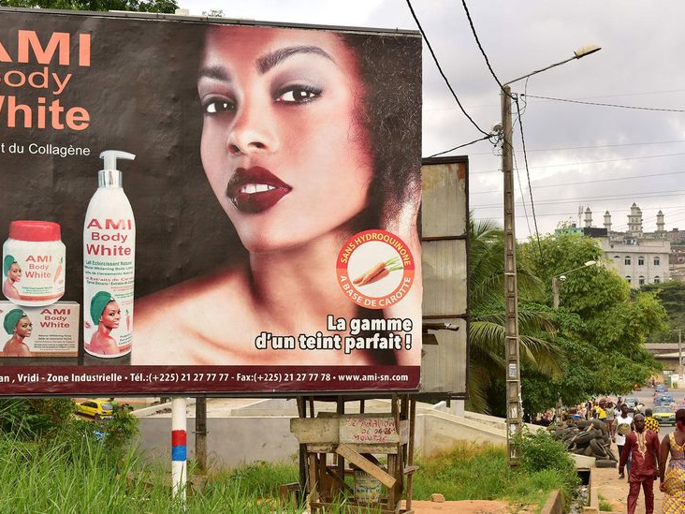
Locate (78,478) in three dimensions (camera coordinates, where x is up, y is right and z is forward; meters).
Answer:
(-1.53, -1.82, 7.63)

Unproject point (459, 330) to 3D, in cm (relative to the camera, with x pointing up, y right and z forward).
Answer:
(-88, 139, 1308)

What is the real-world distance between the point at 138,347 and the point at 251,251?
1429 mm

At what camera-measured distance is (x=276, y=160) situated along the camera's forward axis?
35.7 feet

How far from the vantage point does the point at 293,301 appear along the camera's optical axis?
10.9 meters

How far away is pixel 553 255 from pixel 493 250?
3240cm

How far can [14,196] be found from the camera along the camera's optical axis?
10.4 meters

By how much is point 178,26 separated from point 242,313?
9.40ft

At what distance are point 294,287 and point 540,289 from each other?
22.0m

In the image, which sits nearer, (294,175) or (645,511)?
(294,175)

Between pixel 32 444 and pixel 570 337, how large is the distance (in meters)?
32.3

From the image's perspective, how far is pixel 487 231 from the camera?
3175 cm

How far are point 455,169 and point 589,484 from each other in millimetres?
8901

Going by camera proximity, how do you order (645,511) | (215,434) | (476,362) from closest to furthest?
(645,511), (215,434), (476,362)

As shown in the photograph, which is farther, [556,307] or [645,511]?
[556,307]

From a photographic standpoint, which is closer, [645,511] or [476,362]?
[645,511]

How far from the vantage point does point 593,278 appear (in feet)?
192

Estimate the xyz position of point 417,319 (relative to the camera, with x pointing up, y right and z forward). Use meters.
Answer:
(-0.63, 0.76, 11.09)

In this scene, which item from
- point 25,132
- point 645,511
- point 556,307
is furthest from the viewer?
point 556,307

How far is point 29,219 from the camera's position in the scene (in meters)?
10.4

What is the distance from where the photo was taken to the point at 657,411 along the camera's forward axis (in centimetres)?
5463

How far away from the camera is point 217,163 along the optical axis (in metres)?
10.8

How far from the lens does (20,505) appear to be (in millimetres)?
6572
